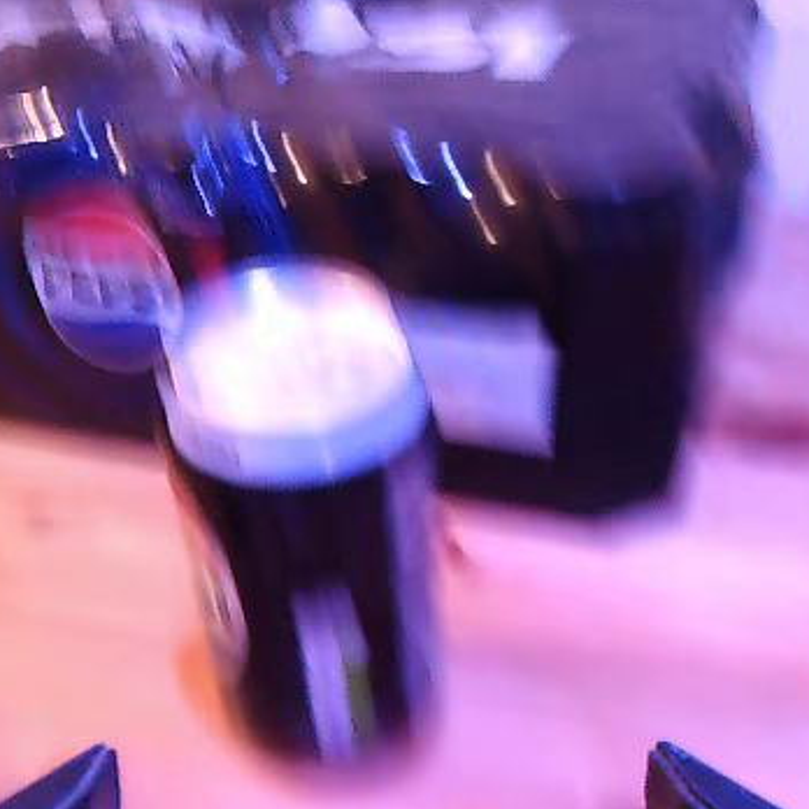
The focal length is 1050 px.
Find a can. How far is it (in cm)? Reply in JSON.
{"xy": [291, 389], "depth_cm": 23.5}
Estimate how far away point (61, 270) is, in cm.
38.3
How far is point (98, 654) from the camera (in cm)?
34.0
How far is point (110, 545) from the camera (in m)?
0.385
